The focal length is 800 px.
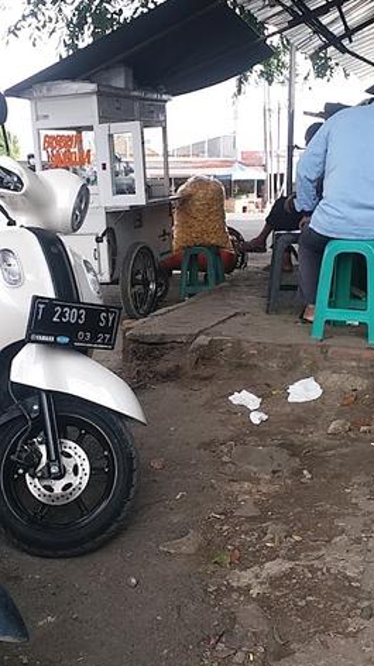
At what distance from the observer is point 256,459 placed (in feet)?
12.5

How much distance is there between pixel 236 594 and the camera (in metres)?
2.69

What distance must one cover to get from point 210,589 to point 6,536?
786 millimetres

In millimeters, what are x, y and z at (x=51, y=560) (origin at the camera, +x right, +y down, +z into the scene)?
(-496, 834, 2938)

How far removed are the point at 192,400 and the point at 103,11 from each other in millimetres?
5656

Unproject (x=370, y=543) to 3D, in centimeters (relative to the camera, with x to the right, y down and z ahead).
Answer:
(66, 76, 295)

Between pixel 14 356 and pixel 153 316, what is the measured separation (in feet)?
9.34

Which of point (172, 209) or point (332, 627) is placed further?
point (172, 209)

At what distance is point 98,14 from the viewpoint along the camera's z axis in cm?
867

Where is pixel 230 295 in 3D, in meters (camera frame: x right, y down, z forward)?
(0.36, -0.31, 6.58)

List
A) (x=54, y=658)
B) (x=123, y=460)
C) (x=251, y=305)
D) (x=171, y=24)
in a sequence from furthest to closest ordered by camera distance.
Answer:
1. (x=171, y=24)
2. (x=251, y=305)
3. (x=123, y=460)
4. (x=54, y=658)

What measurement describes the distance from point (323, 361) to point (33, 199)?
7.38 feet

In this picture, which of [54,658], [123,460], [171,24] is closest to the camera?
[54,658]

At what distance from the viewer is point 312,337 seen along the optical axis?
490 centimetres

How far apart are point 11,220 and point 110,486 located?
112 centimetres

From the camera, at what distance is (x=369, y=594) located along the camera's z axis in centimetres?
264

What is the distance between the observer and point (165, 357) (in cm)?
513

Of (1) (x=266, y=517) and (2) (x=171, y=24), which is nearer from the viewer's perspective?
(1) (x=266, y=517)

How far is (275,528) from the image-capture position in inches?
123

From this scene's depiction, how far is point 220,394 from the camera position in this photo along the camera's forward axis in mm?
4692

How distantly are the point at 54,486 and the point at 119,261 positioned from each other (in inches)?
178

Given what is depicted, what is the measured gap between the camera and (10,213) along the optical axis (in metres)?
3.18
